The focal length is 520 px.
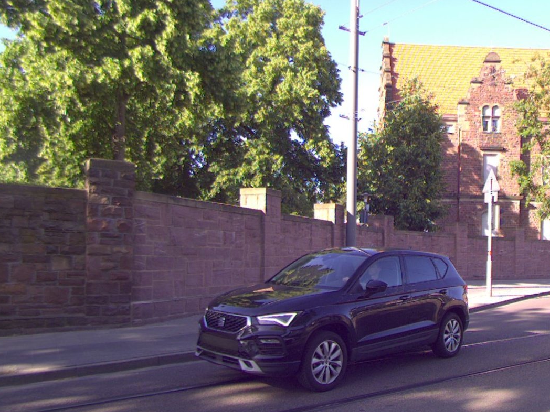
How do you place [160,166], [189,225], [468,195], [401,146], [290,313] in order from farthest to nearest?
[468,195]
[160,166]
[401,146]
[189,225]
[290,313]

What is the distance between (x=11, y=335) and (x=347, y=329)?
5.48 meters

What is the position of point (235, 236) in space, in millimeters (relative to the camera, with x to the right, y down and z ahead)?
(-862, 674, 12215)

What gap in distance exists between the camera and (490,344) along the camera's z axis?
7.95 meters

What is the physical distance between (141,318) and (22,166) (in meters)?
10.5

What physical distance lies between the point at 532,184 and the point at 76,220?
119 ft

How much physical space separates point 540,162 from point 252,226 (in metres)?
37.4

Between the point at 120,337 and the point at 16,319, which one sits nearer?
the point at 120,337

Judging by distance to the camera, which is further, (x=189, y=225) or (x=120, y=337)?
(x=189, y=225)

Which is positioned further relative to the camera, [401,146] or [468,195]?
[468,195]

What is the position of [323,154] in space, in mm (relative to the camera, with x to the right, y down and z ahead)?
(3168, -3183, 33451)

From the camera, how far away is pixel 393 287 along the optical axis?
6.35 m

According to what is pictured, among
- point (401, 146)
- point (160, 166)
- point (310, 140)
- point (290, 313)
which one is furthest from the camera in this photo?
point (160, 166)

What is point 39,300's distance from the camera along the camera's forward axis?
9.02m

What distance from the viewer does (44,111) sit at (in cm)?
1642

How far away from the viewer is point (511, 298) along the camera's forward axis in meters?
15.3

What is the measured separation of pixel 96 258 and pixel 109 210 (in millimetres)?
809

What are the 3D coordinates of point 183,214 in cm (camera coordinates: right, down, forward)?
(-176, 18, 1068)

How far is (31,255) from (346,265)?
198 inches

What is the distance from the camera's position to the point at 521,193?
41.4 metres

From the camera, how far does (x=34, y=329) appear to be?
344 inches

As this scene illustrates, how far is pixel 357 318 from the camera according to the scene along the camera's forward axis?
20.9 feet

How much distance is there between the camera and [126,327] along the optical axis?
8991 mm
